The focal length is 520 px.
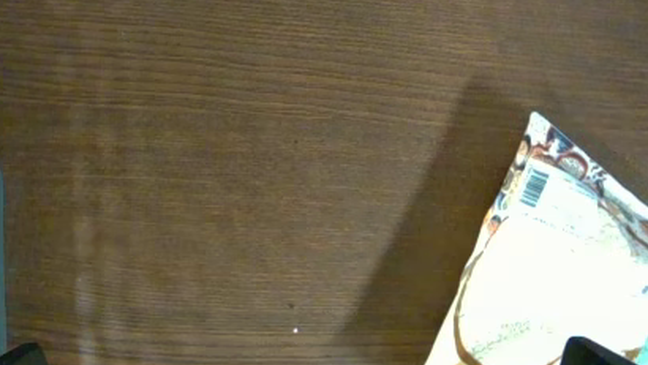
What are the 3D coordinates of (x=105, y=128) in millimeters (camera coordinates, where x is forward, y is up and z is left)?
(321, 34, 139)

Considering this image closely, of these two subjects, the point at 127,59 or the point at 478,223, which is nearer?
the point at 127,59

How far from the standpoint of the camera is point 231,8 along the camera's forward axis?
1.081 ft

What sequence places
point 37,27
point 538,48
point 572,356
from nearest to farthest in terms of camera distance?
point 572,356, point 37,27, point 538,48

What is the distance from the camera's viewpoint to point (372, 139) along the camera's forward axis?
0.340m

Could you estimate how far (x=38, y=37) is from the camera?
0.316 metres

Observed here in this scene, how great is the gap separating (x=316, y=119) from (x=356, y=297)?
0.394 feet

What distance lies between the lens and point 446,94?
1.132 feet

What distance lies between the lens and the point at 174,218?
32.6 cm

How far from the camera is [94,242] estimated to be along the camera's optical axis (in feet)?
1.052

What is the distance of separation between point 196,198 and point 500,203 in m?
0.193

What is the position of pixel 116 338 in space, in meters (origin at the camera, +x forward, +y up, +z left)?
(0.323, -0.100, 0.133)

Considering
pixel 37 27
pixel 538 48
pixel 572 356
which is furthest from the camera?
pixel 538 48

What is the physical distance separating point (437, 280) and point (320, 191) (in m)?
0.099

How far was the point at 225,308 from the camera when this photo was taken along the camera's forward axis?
33.0 cm

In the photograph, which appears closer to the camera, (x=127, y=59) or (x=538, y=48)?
(x=127, y=59)

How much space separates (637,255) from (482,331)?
104mm

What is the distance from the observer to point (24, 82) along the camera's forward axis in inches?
12.42

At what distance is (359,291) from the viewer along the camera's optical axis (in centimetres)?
34.0

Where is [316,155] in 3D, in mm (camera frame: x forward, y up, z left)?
(336, 17, 5)

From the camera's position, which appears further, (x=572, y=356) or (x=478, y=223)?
(x=478, y=223)

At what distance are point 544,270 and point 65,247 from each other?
0.990 ft

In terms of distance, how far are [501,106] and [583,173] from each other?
0.067m
